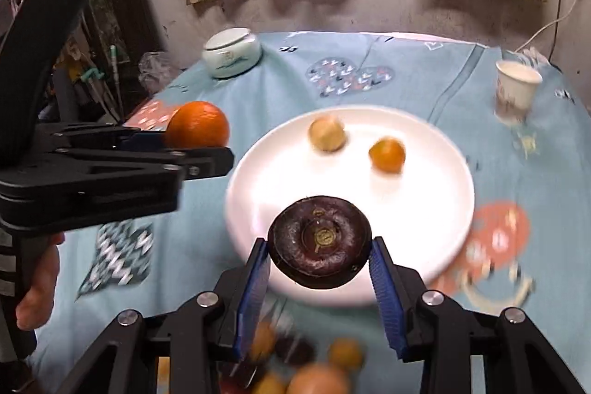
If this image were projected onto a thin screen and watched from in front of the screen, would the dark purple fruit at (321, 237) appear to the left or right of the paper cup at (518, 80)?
left

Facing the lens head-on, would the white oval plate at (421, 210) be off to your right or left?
left

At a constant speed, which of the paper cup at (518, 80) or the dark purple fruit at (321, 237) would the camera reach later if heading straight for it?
the paper cup

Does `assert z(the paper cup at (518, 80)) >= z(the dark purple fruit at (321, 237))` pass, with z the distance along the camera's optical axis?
yes

